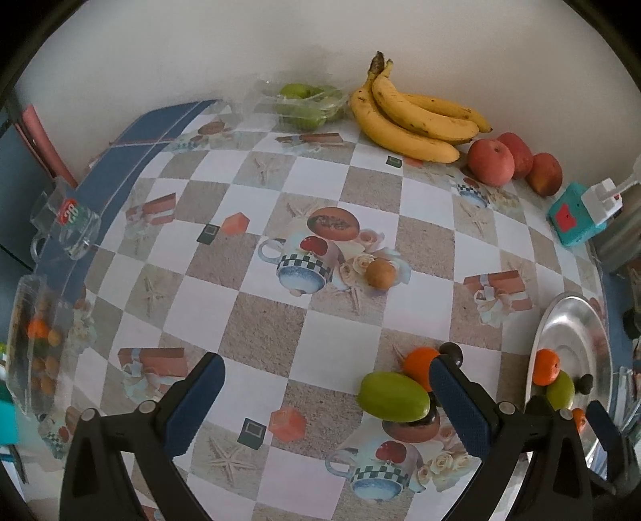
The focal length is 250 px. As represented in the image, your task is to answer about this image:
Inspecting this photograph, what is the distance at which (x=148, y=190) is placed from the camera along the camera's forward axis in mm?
263

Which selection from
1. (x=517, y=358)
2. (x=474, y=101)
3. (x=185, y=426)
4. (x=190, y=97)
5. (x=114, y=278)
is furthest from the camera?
(x=190, y=97)

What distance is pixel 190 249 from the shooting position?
230 mm

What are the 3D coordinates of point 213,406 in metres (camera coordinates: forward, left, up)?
(0.173, 0.094, -0.105)

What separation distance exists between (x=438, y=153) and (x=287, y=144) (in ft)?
0.659

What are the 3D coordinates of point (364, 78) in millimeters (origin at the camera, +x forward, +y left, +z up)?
(298, -65, 334)

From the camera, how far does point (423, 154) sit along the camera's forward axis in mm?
269

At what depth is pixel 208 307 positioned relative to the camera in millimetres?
207

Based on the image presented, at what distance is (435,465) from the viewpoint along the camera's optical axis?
15.3 centimetres

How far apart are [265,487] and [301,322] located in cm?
15.0

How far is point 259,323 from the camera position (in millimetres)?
203

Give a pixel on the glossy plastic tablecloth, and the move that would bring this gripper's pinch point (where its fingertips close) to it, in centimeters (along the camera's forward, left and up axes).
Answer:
[257,333], offset (6.9, 5.7, -0.8)

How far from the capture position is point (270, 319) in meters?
0.204

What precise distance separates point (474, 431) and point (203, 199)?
0.311 metres

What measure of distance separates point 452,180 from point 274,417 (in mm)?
332

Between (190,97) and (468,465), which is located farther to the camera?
(190,97)

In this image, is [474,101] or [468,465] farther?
[474,101]

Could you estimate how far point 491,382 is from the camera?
0.594 feet
